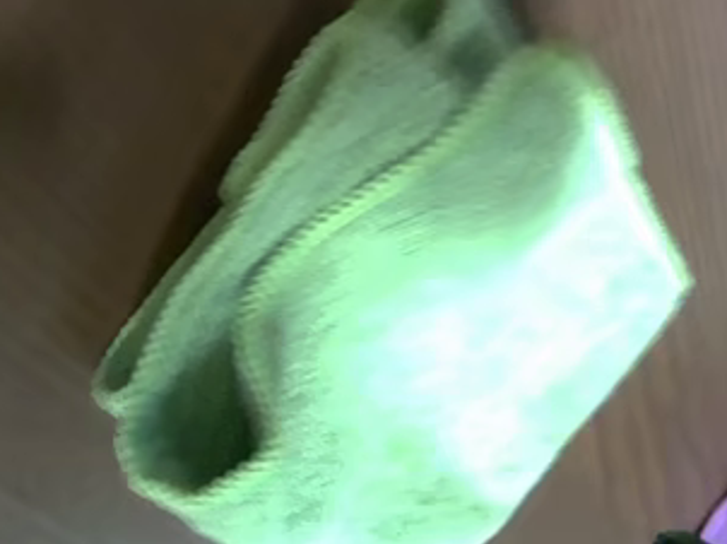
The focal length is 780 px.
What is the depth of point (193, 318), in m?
0.158
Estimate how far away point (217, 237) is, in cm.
15.5
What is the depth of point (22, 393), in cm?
17.1
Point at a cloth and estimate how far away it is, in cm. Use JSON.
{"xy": [412, 304], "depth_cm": 18.0}
